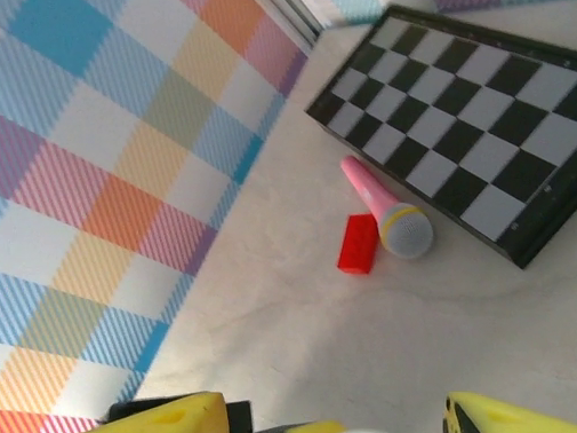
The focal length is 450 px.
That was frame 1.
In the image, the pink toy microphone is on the right.
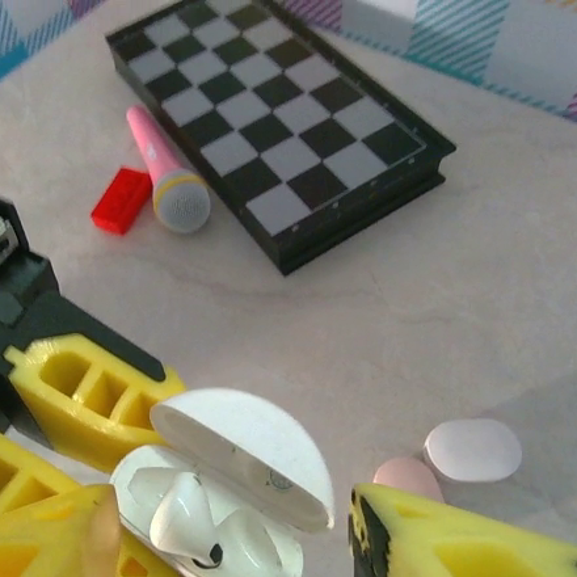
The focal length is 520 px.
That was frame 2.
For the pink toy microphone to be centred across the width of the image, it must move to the right.
